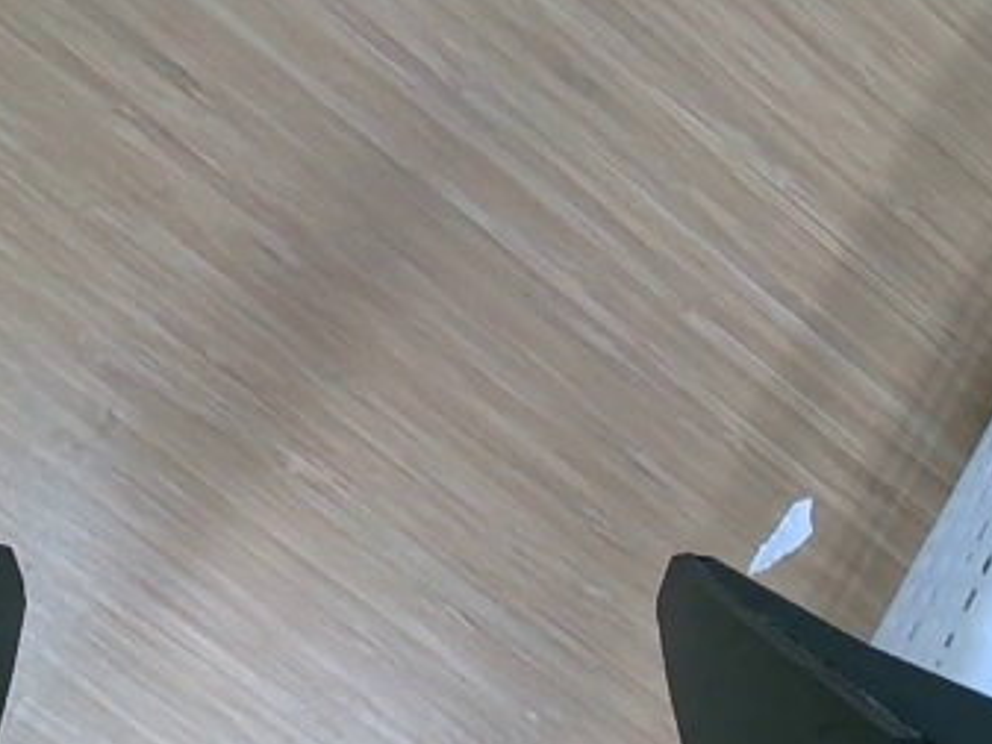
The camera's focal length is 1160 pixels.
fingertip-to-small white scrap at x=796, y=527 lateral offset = 139 millimeters to the right.
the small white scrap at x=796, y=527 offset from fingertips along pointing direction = 124 millimeters.
